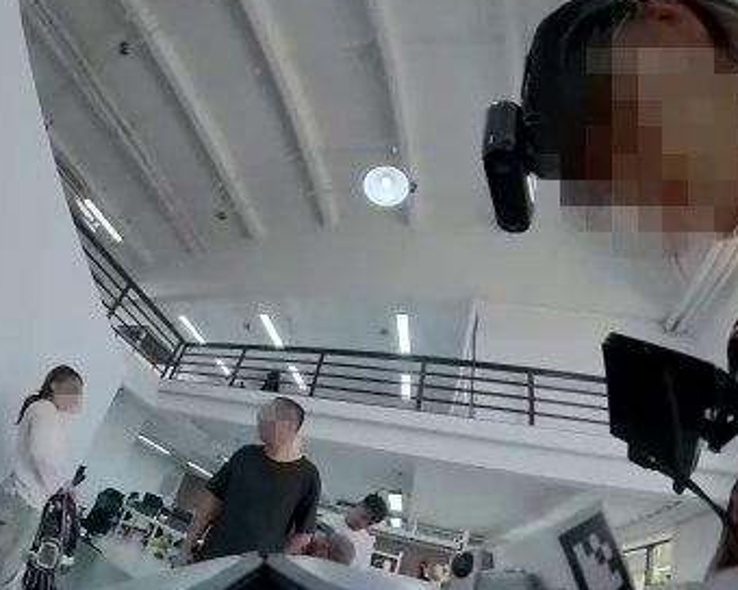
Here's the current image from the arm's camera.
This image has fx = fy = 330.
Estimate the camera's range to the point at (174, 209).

614 cm or so.

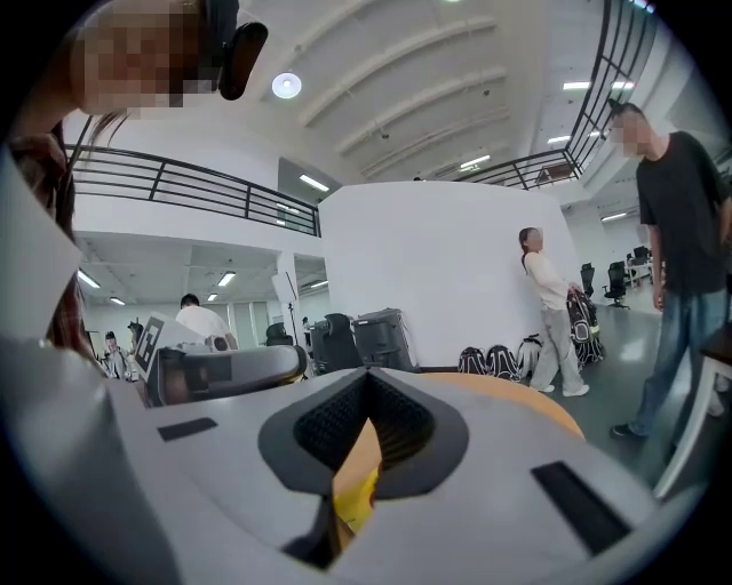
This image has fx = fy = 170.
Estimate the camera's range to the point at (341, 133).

488 cm or so.

